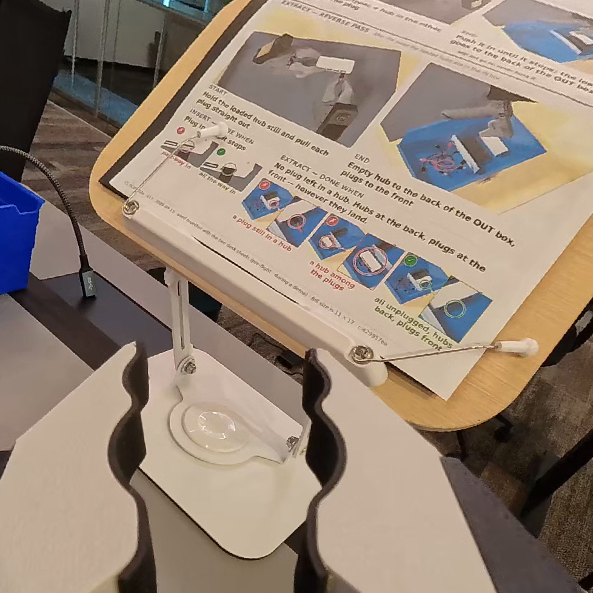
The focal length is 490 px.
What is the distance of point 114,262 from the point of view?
2.104 feet

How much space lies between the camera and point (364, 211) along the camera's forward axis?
337 millimetres

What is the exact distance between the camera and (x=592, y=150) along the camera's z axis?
0.337 m

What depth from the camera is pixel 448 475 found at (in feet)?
0.289

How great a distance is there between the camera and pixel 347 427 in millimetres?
99

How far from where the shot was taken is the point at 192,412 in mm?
425

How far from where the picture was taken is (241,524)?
345 millimetres

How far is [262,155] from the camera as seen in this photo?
371mm
